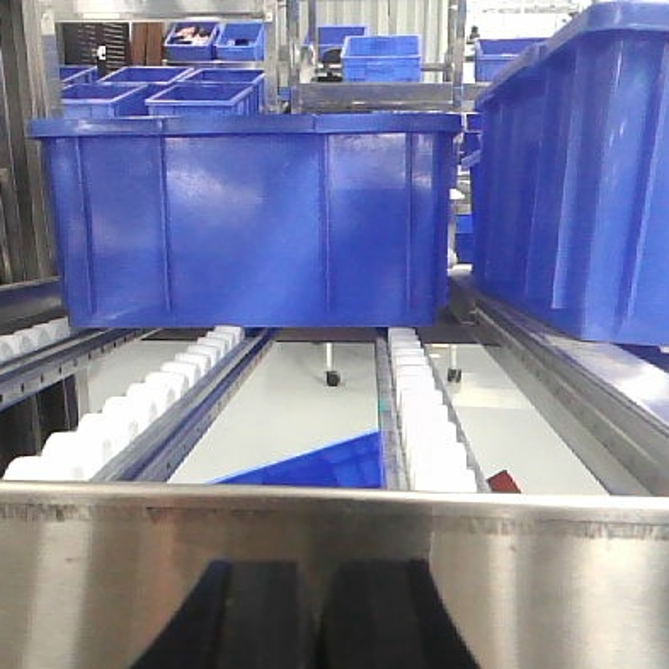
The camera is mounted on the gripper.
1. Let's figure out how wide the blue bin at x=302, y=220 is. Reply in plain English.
The true width of the blue bin at x=302, y=220 is 6.3 in.
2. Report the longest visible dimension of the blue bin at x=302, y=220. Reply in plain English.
Tip to tip, the blue bin at x=302, y=220 measures about 12.5 in.
